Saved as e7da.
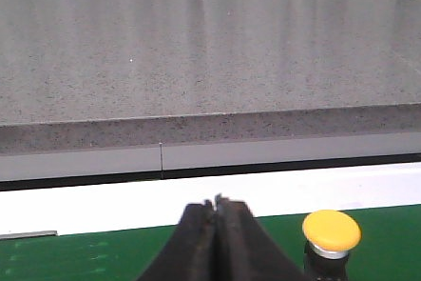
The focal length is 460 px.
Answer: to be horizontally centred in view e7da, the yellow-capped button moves left.
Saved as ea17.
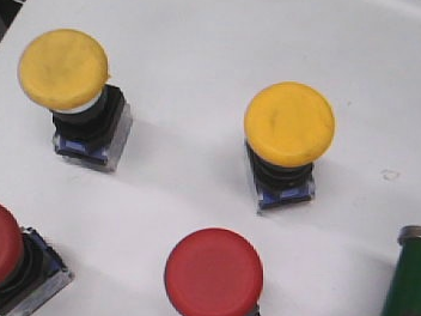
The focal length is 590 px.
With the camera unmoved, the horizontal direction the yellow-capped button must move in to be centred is right.
